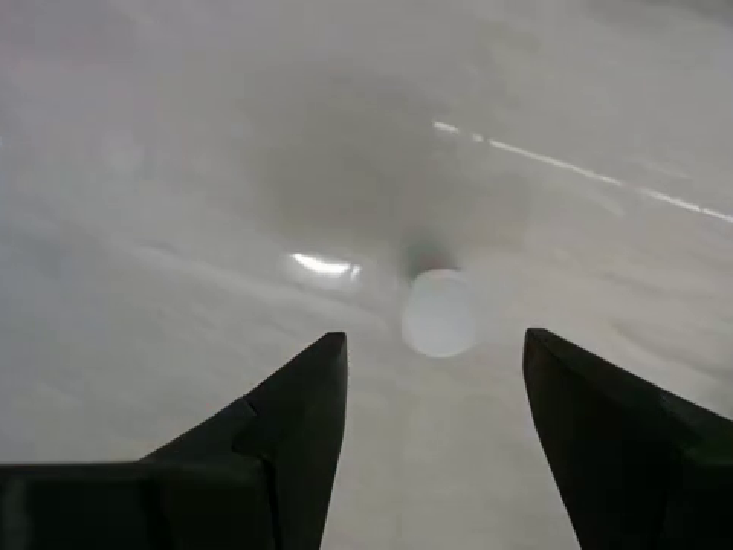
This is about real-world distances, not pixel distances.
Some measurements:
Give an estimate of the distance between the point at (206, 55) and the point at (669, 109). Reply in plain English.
Around 17.9 cm.
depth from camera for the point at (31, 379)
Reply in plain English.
It's about 23.0 cm away.
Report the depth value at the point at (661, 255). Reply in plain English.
I'd say 19.5 cm.
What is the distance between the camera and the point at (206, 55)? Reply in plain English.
Approximately 19.2 cm.
